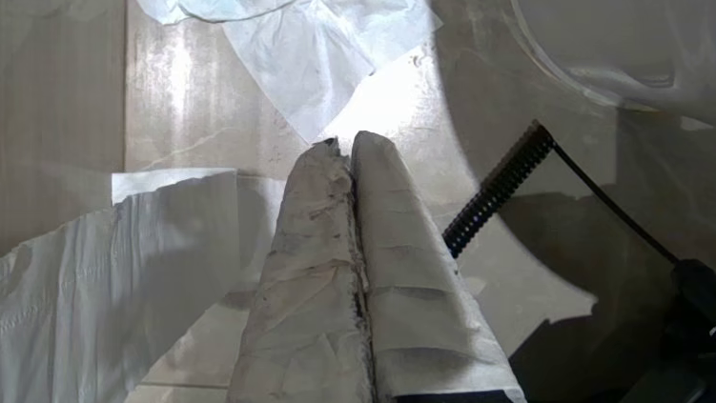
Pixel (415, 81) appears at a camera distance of 595 millimeters.
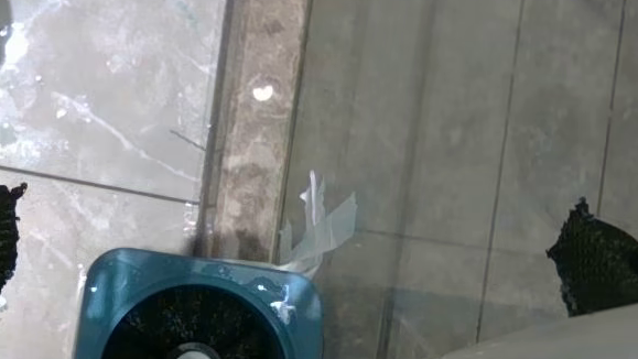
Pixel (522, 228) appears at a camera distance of 508 millimeters.
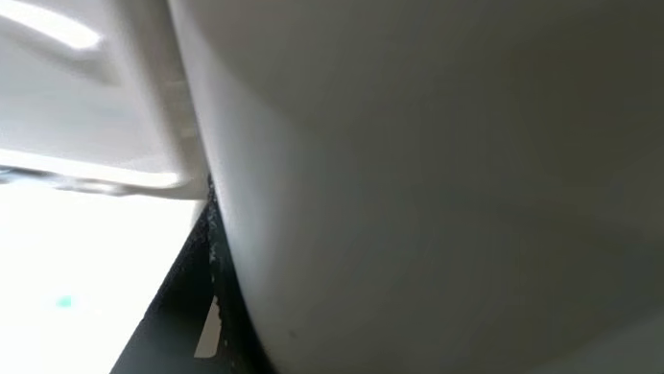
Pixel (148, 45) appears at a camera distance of 272 millimeters.
